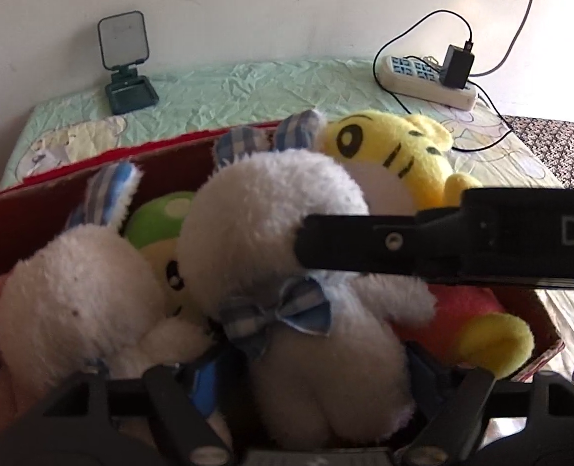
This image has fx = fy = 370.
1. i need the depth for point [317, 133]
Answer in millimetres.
188 millimetres
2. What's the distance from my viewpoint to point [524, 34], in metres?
0.677 metres
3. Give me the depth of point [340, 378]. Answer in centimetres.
11.9 centimetres
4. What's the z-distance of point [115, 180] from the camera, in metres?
0.153 metres
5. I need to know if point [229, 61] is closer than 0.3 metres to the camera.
no
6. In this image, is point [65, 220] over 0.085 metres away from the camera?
yes
